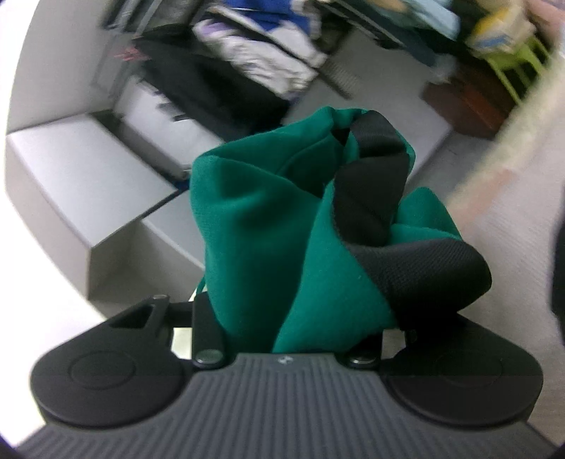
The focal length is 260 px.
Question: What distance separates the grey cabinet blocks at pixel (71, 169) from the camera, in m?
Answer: 1.20 meters

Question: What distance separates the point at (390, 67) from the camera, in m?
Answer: 1.34 meters

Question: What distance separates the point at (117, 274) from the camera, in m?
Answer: 1.46 meters

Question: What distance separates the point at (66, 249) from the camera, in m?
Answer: 1.06 meters

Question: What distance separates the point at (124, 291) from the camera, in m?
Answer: 1.42 meters

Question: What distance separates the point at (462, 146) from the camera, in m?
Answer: 1.33 meters

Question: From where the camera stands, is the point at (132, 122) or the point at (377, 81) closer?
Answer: the point at (377, 81)

